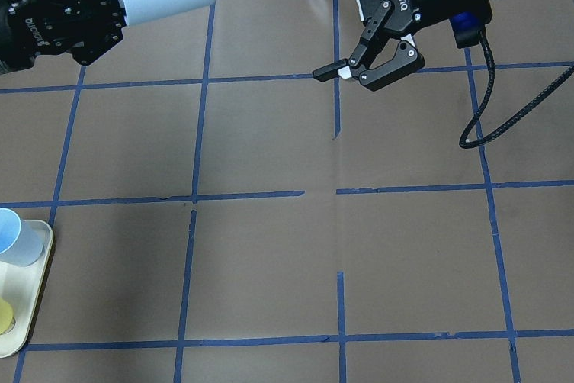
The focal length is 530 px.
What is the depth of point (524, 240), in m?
0.834
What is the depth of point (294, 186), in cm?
89.5
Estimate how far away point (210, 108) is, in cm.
97.0
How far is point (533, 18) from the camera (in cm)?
100.5
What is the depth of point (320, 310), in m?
0.804
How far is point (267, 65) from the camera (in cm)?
99.7
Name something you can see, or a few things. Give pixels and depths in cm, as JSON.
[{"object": "cream plastic tray", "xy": [20, 287], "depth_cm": 84.1}]
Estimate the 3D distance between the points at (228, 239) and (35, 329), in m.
0.320
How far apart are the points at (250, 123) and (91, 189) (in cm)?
29.4
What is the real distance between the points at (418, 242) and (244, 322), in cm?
29.5
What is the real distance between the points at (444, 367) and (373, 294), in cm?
14.6
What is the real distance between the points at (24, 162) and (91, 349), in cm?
37.5
